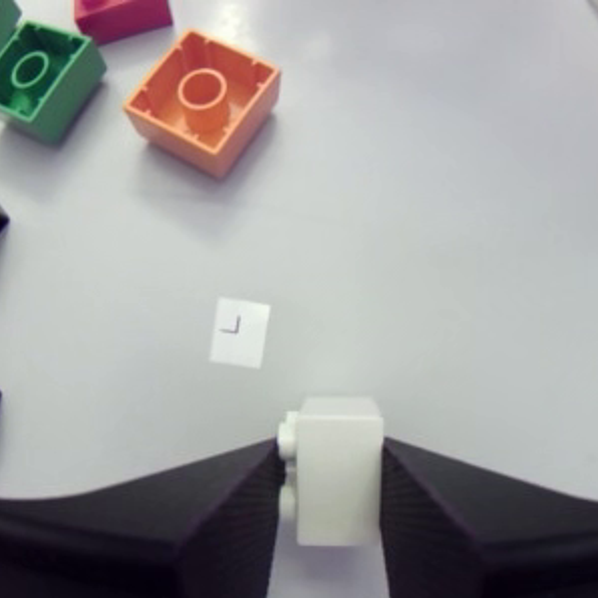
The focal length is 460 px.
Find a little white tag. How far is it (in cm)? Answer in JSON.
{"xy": [237, 332], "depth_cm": 12.8}
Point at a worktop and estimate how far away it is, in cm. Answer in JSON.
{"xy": [508, 302], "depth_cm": 14.1}
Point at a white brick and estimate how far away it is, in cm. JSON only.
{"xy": [342, 458], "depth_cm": 9.2}
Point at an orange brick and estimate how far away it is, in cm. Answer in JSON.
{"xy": [203, 101], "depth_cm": 11.6}
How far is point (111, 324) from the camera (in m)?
0.123
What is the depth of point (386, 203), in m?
0.135
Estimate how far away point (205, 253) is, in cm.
12.7
